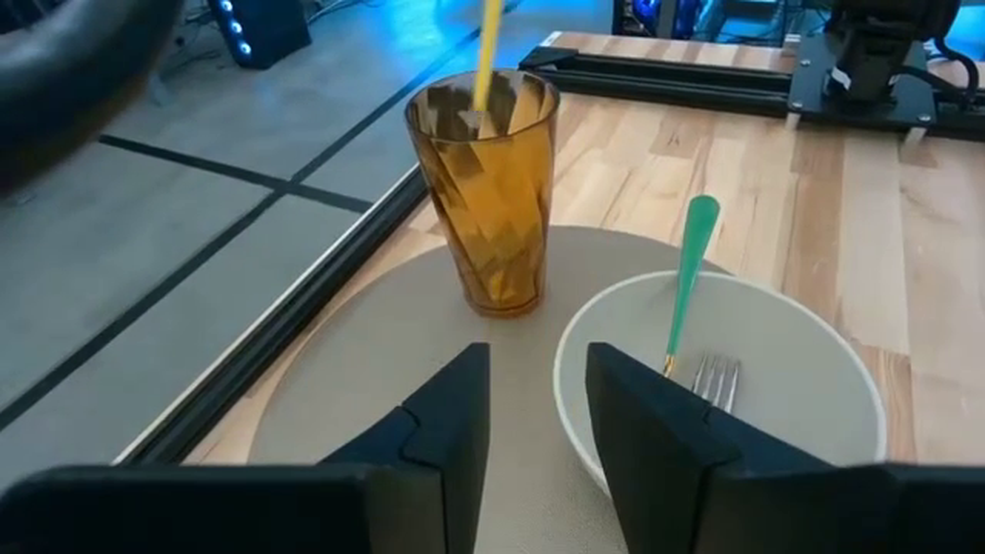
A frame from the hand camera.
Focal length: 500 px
the green-handled fork at (688, 277) horizontal side vs hand: right
remaining TCP advance to the amber cup at (485, 194): 0.19 metres
the green-handled fork at (688, 277) ahead of fingertips along the approach axis: 0.18 metres
